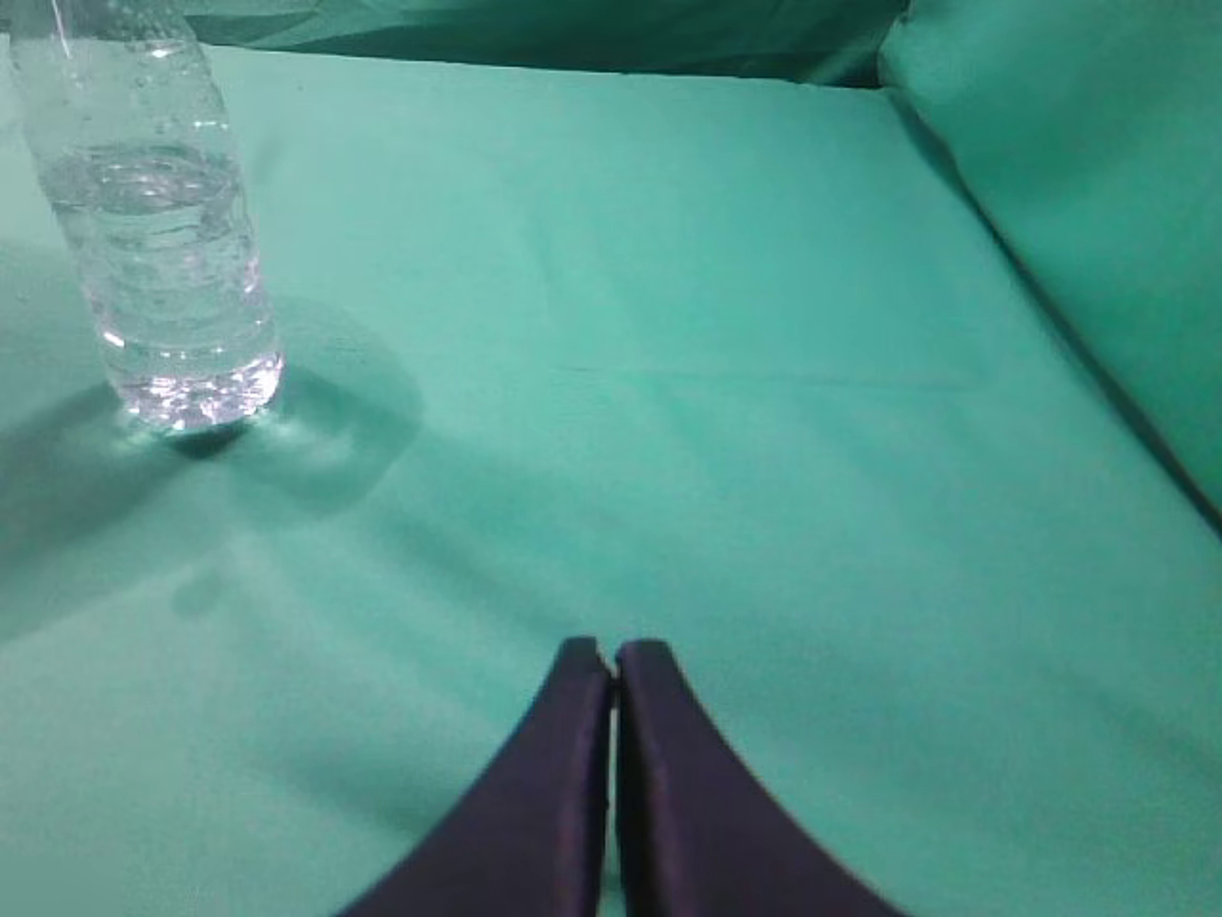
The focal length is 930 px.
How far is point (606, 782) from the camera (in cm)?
9.8
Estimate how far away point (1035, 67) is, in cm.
44.7
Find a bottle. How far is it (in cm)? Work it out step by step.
Location: (128, 138)
Endpoints: (61, 227), (240, 180)
Span in the image = sqrt((240 - 61)^2 + (227 - 180)^2) = 185 px
True span: about 5.3 cm
Distance from the camera = focal length * true span / span in the image = 930 * 5.3 / 185 = 26.6 cm
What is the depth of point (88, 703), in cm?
25.4
